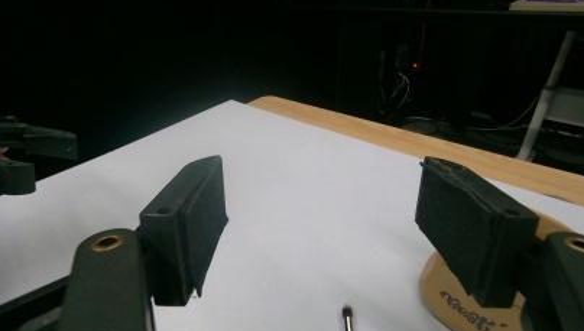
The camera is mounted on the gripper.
Report the depth value at point (101, 203).
Answer: 393 mm
Next: point (532, 192) or point (237, 312), which is closer to the camera?
Answer: point (237, 312)
Please compute the straight-line distance between point (237, 312) and point (297, 107).
Answer: 455 mm
What distance separates point (343, 72) from the camera?
Answer: 1519 mm
Please verify whether the lens is less than 30 mm from point (469, 188). Answer yes or no.
Answer: no
